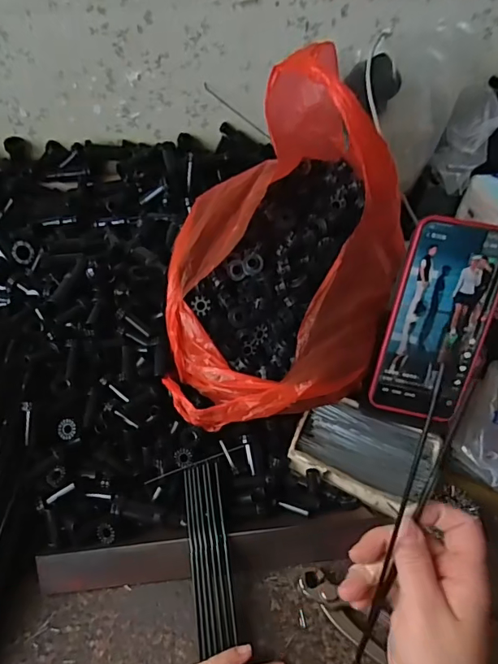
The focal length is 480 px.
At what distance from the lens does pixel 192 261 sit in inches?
17.88

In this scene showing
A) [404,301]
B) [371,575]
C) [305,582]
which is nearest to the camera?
[371,575]

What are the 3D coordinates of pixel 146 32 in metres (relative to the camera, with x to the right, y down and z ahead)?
(-0.119, -0.327, 0.590)

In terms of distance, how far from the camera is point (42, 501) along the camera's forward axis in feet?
1.228

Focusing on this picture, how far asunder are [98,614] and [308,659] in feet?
0.567

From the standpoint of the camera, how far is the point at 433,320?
16.81 inches

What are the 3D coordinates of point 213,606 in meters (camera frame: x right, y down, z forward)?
(-0.028, 0.219, 0.349)

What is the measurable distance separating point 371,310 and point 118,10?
42.9cm

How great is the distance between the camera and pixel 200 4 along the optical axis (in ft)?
1.910

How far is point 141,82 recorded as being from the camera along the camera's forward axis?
2.049 feet

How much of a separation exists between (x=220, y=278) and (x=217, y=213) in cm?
7.3

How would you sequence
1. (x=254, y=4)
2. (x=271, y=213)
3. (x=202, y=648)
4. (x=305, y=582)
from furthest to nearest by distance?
(x=254, y=4)
(x=271, y=213)
(x=305, y=582)
(x=202, y=648)

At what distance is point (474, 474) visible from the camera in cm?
45.5

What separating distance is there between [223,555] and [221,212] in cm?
31.7

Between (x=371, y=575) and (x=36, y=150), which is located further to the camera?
(x=36, y=150)

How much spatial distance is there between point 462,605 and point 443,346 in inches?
8.90

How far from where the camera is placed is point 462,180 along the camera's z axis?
0.641 metres

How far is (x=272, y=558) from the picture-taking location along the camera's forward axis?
39.3 centimetres

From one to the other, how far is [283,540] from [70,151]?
55.6 centimetres

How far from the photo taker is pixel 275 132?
0.461 meters

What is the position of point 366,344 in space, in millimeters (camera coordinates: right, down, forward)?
(103, 15, 439)

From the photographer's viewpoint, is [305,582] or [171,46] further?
[171,46]
